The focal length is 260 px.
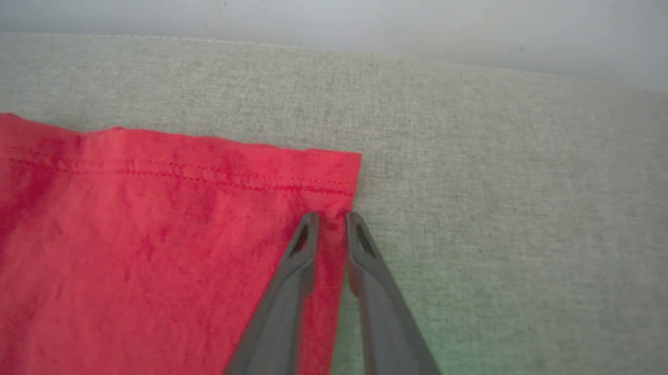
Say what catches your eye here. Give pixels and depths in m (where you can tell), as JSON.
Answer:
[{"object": "stitched hem", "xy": [208, 174]}, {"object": "pale wall", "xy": [334, 20], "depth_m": 0.207}]

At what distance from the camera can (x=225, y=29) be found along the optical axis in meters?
0.22

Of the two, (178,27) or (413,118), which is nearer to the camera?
(413,118)

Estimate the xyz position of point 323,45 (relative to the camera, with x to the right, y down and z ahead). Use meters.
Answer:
(-0.008, -0.125, 0.225)

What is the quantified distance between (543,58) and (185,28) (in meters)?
0.32

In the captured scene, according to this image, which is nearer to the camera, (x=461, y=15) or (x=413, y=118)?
(x=413, y=118)

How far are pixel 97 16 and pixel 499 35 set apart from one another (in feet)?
1.12

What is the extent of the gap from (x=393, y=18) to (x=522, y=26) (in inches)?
4.05

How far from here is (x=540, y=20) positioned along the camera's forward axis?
190mm

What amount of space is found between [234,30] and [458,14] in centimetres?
18.3

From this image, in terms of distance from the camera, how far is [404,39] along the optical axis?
0.709ft

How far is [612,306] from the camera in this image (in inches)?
4.41

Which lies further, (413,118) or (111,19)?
(111,19)

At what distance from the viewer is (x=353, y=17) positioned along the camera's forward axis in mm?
204

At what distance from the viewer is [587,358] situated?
4.09 inches

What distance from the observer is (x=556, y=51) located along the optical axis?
213 millimetres

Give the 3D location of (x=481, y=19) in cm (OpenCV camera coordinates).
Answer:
(11.6, -13.1, 19.5)

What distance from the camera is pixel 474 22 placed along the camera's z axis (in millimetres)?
199
